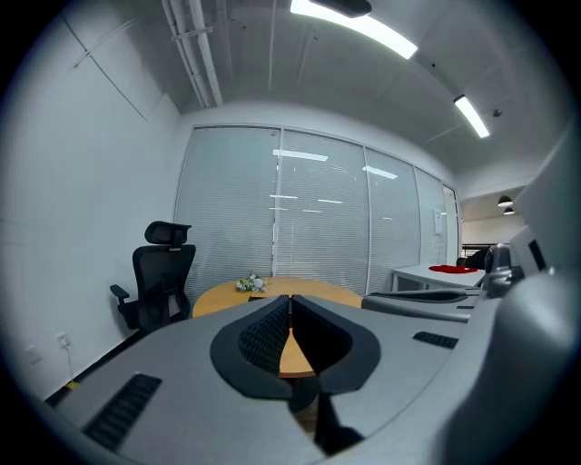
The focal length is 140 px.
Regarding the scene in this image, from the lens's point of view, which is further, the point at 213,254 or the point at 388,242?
the point at 388,242

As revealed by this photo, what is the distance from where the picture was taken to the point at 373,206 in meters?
1.461

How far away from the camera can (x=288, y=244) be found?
1299 millimetres

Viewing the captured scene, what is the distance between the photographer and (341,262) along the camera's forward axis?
1.366 meters

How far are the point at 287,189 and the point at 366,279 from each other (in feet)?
4.345

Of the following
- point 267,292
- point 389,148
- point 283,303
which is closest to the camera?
point 283,303

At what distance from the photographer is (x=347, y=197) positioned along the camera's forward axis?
1.416 meters

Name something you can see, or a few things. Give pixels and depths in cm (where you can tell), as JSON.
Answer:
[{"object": "flowers", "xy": [251, 283], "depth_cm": 81.3}, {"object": "bench", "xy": [213, 297], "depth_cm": 66.0}, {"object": "black office chair", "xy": [160, 272]}]

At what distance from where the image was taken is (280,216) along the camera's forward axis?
4.269ft

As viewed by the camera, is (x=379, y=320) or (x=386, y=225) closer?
(x=379, y=320)

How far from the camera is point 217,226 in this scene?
1210mm

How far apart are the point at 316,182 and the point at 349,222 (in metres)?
0.564

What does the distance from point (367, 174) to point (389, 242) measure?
0.886 m

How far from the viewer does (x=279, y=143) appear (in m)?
1.341

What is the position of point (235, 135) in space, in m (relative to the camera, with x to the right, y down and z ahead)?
(-0.580, -1.041, 1.271)

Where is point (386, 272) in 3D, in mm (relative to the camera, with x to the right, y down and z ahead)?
(1201, 519, 1449)

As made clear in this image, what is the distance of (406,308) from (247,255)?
4.187ft

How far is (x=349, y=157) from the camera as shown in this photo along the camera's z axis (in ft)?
4.776
